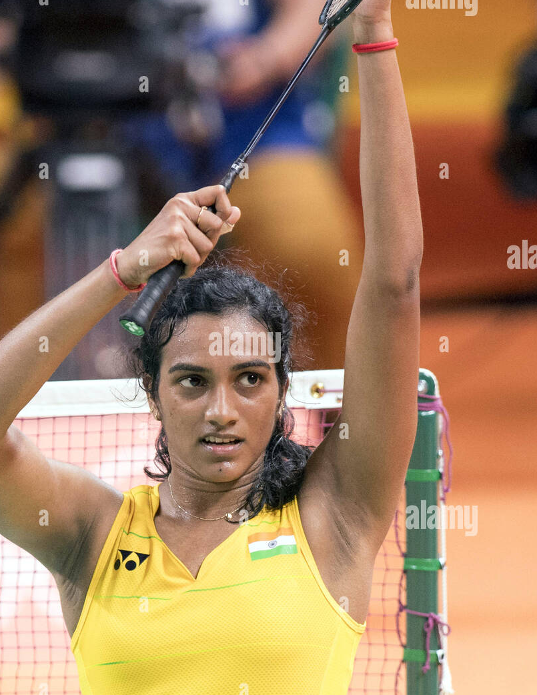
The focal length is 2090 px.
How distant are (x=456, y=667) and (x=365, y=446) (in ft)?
17.2

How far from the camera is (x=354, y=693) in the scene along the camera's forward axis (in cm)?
746

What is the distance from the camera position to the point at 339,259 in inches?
551

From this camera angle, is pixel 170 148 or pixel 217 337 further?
pixel 170 148

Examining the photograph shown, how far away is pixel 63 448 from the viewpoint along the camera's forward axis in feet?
19.2

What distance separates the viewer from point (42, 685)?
6.86m

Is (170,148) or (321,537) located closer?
(321,537)

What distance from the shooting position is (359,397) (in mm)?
3648

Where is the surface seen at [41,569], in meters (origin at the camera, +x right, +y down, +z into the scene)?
(-0.67, 0.65, 6.14)

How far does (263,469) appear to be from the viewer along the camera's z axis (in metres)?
3.92

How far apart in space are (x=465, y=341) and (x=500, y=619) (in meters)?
7.46

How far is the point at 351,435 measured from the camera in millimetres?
3688

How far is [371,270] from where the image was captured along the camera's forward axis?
140 inches

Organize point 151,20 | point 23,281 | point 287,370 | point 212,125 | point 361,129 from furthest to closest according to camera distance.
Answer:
point 23,281 > point 212,125 > point 151,20 > point 287,370 > point 361,129

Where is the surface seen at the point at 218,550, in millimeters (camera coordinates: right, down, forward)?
(-88, 356, 3665)

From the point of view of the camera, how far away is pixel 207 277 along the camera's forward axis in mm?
4044

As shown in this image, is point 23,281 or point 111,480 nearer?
point 111,480

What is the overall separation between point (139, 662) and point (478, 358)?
13.0 metres

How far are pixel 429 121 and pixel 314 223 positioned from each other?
13.0ft

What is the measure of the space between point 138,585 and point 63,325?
495 millimetres

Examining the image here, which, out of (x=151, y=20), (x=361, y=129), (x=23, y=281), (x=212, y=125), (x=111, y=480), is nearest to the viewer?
(x=361, y=129)

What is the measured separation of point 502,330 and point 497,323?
0.46 ft

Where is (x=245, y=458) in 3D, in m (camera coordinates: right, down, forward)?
(-0.04, 0.20, 3.73)
